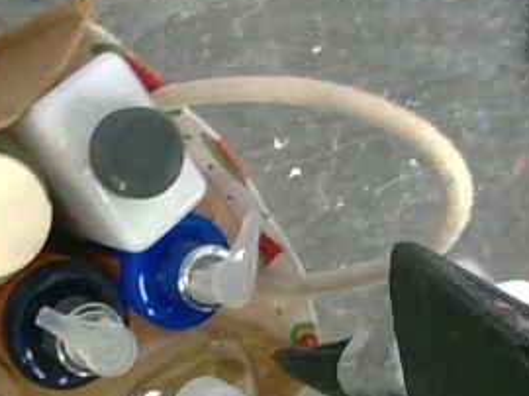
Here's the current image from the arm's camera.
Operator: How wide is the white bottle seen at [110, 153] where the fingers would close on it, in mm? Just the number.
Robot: 74
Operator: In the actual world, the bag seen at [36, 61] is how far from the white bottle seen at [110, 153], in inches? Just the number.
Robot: 2.5
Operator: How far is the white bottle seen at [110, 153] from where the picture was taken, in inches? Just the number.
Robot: 11.2
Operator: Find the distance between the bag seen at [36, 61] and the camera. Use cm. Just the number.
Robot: 32.1
